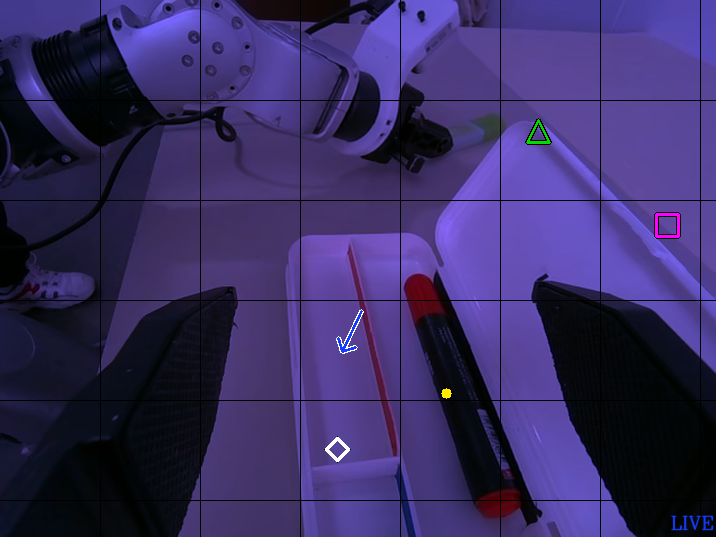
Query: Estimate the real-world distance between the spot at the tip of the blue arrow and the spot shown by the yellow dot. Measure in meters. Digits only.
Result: 0.056
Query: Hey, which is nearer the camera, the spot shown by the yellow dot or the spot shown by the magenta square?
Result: spot shown by the yellow dot
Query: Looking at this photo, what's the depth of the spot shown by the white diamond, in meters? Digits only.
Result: 0.194
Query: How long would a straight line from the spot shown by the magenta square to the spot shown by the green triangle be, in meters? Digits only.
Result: 0.204
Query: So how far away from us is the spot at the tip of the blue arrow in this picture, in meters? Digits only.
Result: 0.227
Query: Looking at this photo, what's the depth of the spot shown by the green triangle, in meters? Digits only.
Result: 0.209
